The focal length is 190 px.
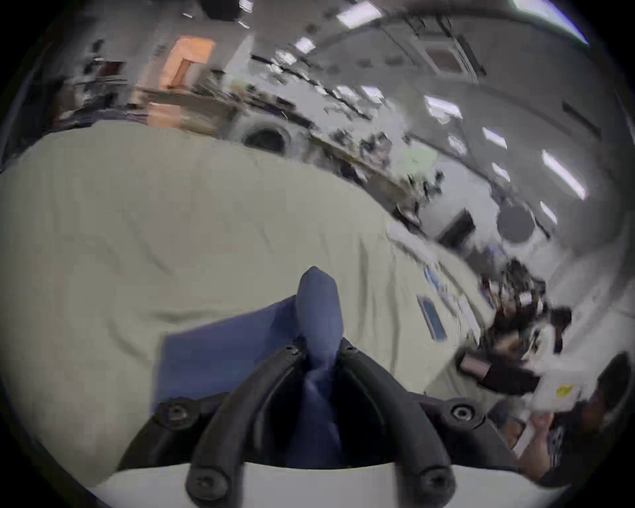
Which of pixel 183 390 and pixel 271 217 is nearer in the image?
pixel 183 390

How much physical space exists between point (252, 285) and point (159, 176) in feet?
1.217

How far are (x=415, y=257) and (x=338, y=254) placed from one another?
0.462 meters

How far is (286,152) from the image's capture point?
55.84 inches

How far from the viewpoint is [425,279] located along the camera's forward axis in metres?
0.627

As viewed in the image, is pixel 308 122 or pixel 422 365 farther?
pixel 308 122

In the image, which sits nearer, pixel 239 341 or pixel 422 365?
pixel 239 341

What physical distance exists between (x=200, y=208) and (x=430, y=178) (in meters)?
4.685

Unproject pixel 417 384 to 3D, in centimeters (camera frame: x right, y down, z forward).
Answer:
(19.4, 25.3, 27.8)

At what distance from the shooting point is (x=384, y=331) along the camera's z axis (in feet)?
1.104

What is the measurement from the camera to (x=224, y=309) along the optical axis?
0.724 ft

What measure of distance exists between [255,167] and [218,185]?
0.860 ft

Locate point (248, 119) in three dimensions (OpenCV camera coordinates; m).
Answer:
(-0.511, -0.993, 1.094)

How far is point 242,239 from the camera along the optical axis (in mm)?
332

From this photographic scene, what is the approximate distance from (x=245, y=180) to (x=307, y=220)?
228 mm

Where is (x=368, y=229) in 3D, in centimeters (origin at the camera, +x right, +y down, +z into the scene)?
(19.3, -9.5, 69.6)

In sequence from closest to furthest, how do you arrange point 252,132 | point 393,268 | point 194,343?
point 194,343
point 393,268
point 252,132

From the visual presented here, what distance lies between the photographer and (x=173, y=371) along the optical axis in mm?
110

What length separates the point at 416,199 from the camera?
3.731 m

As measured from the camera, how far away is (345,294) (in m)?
0.363

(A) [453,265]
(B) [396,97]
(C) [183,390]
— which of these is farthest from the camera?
(B) [396,97]

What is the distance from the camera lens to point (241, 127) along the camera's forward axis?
1123mm

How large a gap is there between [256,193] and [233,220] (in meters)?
0.158
